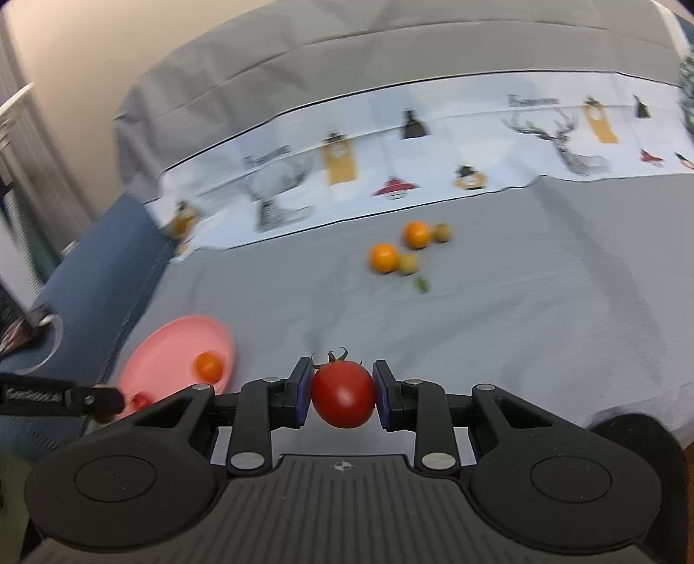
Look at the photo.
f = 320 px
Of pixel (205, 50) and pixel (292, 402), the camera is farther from pixel (205, 50).
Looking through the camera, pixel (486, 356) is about 294 millimetres away.
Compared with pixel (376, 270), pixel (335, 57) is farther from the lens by 90 millimetres.
